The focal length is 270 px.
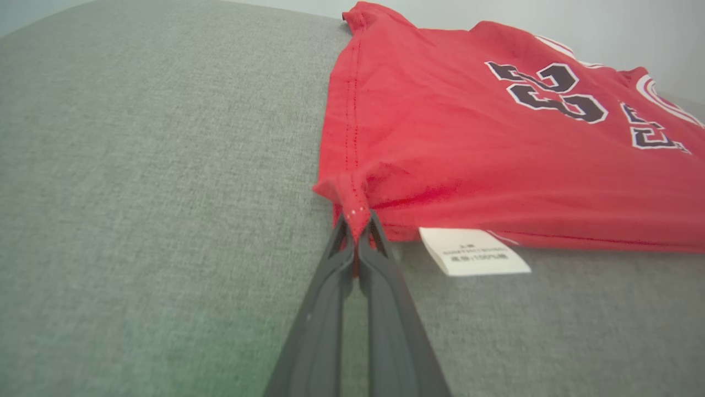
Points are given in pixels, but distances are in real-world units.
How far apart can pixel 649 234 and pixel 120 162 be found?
0.282 meters

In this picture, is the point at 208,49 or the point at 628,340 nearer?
the point at 628,340

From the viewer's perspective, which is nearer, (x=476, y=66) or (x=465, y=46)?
(x=476, y=66)

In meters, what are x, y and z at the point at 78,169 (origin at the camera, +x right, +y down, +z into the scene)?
(-0.132, -0.021, 0.121)

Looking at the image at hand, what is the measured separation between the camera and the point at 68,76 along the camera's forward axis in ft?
0.538

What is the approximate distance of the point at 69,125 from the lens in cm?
13.6

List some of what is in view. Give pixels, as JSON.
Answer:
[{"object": "white care label", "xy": [475, 252]}]

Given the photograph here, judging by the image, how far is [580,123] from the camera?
19.8 centimetres

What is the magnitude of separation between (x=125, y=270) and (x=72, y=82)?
0.503 feet

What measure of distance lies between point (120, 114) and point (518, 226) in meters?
0.224

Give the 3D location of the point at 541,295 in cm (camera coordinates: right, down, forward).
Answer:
(8.6, 3.9, 12.1)

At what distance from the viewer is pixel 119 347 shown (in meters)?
0.087

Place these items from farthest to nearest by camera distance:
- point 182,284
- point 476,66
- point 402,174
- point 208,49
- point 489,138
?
point 476,66, point 208,49, point 489,138, point 402,174, point 182,284

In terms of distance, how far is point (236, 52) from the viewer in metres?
0.204

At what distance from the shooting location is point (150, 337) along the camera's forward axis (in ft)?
0.296

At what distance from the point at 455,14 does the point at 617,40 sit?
12.75 inches

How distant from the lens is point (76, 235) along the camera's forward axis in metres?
0.104

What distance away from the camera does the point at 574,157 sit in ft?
0.546
